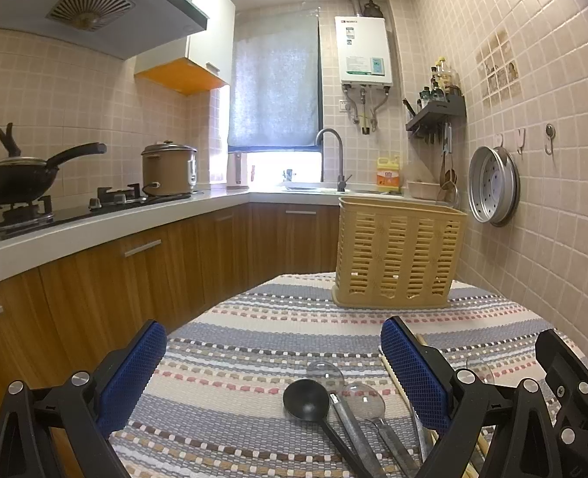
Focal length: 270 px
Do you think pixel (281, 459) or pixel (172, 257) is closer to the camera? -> pixel (281, 459)
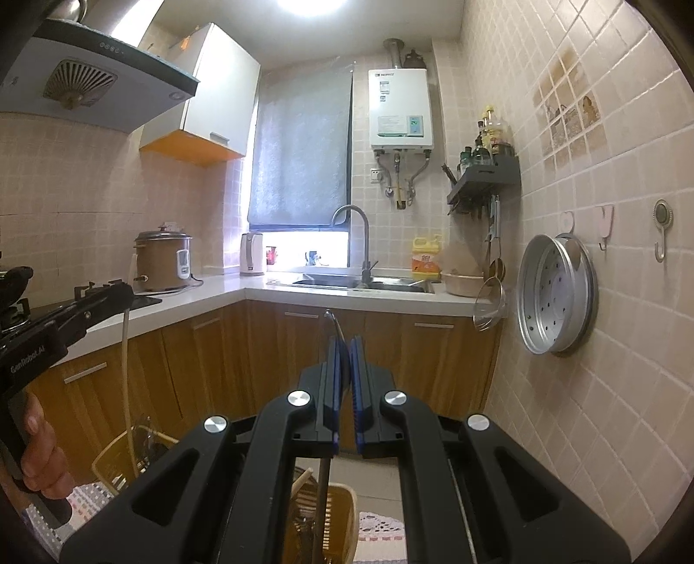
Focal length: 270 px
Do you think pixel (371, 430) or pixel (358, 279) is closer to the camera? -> pixel (371, 430)
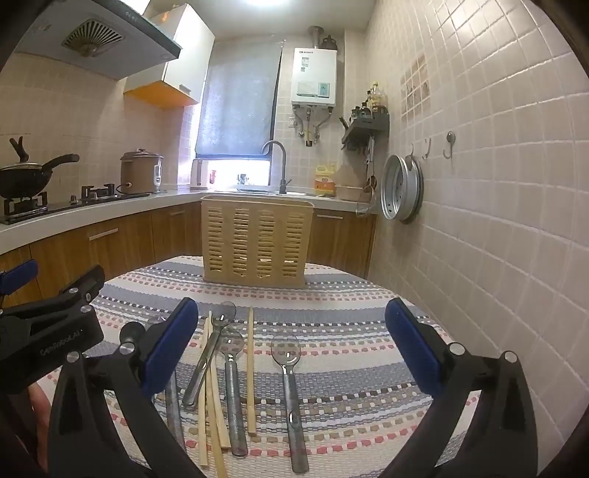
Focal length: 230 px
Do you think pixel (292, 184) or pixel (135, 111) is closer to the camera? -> pixel (135, 111)
